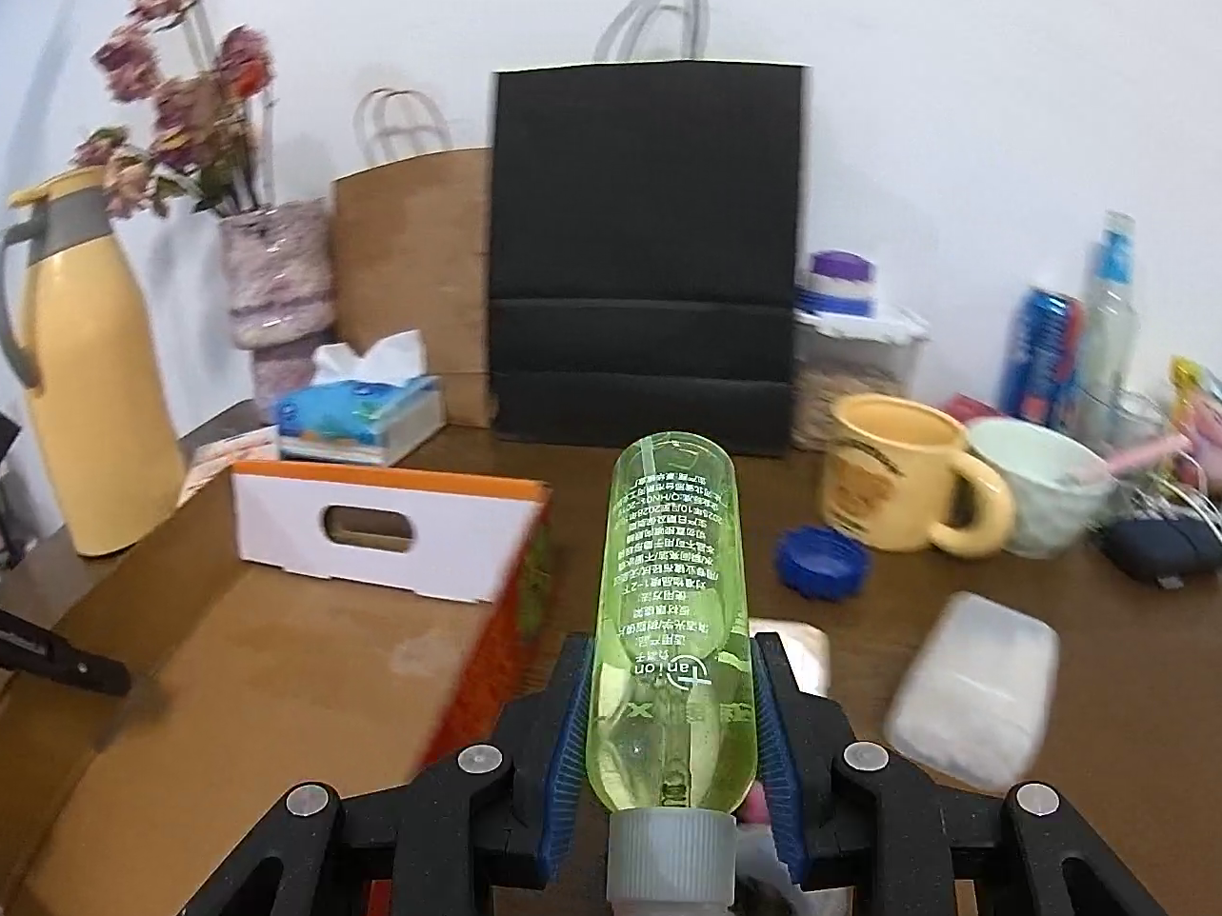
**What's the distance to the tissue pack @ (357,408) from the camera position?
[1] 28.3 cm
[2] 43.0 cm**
2

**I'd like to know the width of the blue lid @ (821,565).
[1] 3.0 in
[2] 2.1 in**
2

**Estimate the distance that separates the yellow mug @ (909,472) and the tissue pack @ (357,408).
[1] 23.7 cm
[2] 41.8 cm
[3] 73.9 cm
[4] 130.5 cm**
2

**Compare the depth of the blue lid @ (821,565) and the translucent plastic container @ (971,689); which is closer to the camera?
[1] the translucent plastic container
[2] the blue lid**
1

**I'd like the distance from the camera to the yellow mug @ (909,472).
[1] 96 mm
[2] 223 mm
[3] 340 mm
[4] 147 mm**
3

